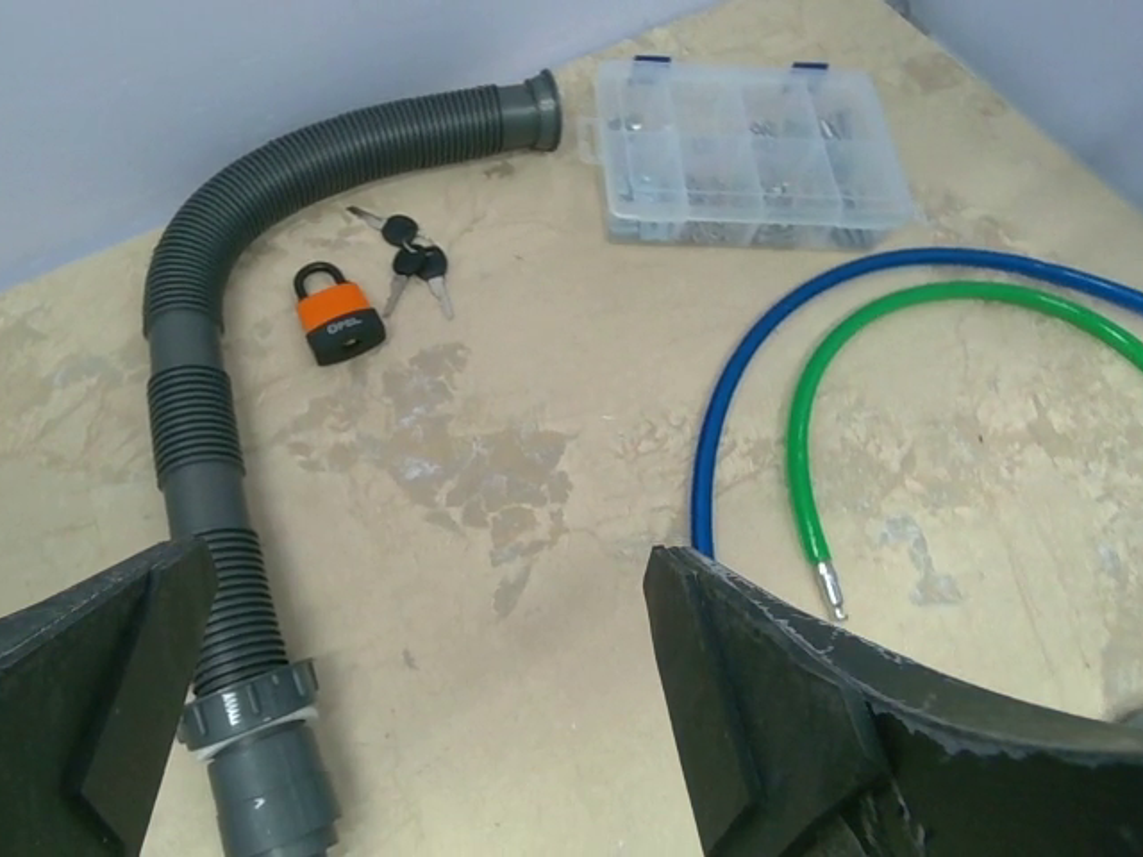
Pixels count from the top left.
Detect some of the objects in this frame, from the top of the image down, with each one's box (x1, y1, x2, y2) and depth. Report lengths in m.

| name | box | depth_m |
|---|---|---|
| clear plastic organizer box | [595, 57, 916, 250] | 0.524 |
| gray corrugated drain hose | [143, 71, 561, 857] | 0.335 |
| key | [346, 205, 423, 248] | 0.519 |
| key | [418, 245, 455, 320] | 0.510 |
| key | [382, 246, 425, 318] | 0.507 |
| orange and black padlock | [293, 261, 386, 366] | 0.463 |

